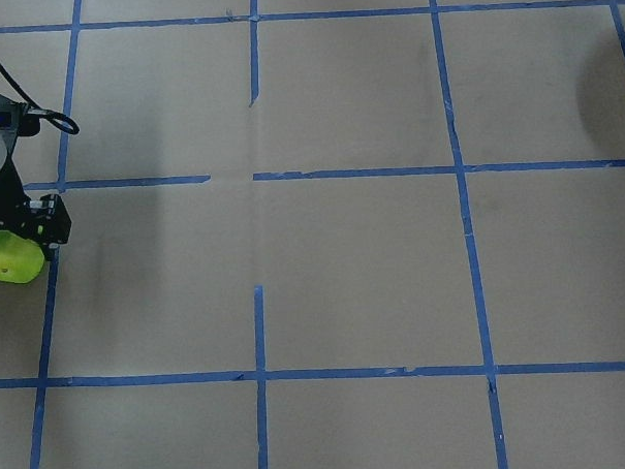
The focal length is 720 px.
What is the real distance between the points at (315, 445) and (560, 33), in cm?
61.2
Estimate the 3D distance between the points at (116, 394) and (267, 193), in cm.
28.7
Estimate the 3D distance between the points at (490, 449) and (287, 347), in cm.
23.1
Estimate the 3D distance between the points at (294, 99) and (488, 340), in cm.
37.1
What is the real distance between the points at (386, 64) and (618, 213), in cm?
32.9
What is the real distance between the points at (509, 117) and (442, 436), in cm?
39.9
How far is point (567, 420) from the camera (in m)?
0.748
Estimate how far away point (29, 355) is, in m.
0.809
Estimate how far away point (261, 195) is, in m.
0.871
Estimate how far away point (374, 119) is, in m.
0.905
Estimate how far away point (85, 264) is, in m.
0.848
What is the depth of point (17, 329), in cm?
82.4
